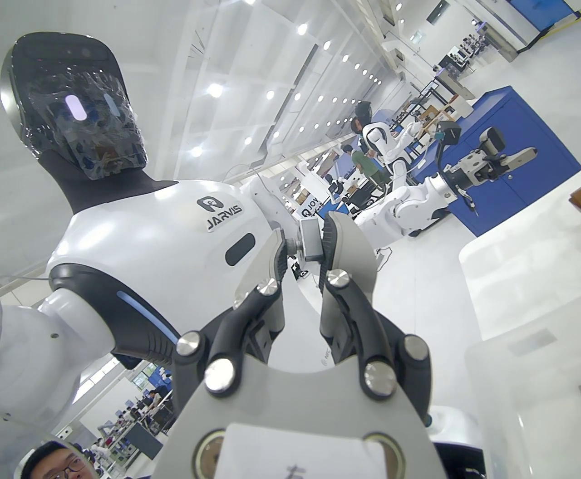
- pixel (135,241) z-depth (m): 0.25
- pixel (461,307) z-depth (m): 1.51
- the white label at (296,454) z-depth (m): 0.04
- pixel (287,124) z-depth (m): 6.14
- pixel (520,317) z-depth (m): 0.38
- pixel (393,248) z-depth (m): 2.81
